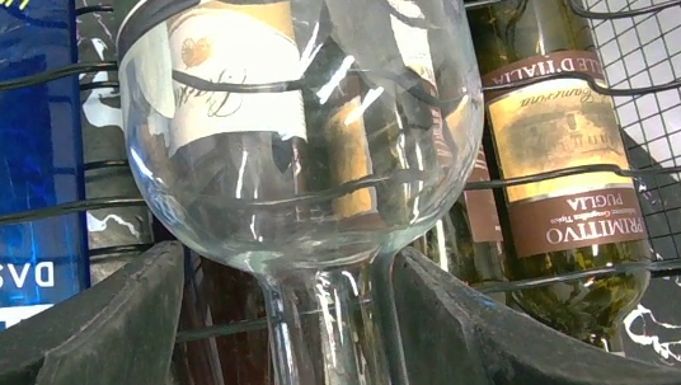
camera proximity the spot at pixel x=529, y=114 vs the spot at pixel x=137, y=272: The spot at pixel x=137, y=272
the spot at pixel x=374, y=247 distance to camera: 122 millimetres
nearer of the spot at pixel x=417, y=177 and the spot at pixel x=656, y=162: The spot at pixel x=417, y=177
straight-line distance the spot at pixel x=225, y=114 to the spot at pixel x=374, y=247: 43 millimetres
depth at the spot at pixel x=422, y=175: 119 millimetres
